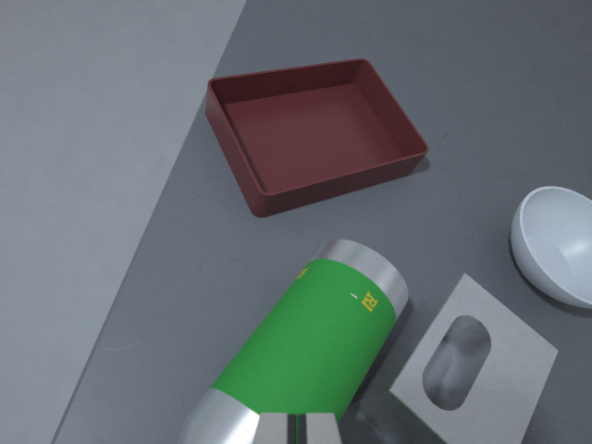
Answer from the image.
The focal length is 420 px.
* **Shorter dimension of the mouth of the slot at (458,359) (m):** 0.022
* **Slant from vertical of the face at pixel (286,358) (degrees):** 70
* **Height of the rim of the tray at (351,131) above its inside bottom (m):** 0.024
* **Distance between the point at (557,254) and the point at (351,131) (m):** 0.174
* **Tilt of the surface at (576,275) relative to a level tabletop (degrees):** 42
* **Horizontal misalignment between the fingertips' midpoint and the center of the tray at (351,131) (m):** 0.196
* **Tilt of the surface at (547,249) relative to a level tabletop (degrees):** 0
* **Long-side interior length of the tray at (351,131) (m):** 0.127
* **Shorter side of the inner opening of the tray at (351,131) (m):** 0.091
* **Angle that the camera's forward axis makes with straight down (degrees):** 33
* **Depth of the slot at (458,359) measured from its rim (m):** 0.034
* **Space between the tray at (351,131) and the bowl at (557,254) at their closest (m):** 0.069
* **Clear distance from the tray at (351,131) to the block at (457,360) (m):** 0.085
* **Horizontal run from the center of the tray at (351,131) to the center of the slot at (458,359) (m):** 0.169
